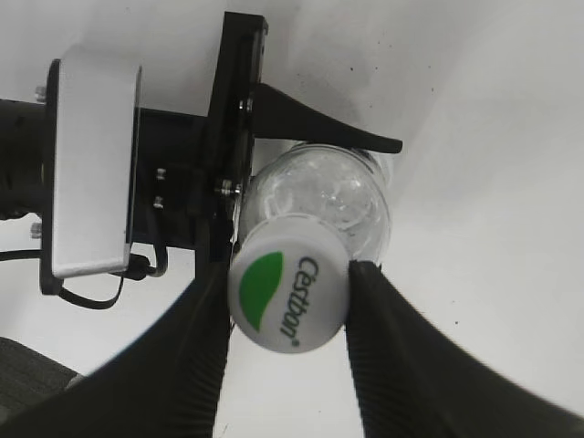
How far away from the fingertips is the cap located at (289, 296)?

1.1 centimetres

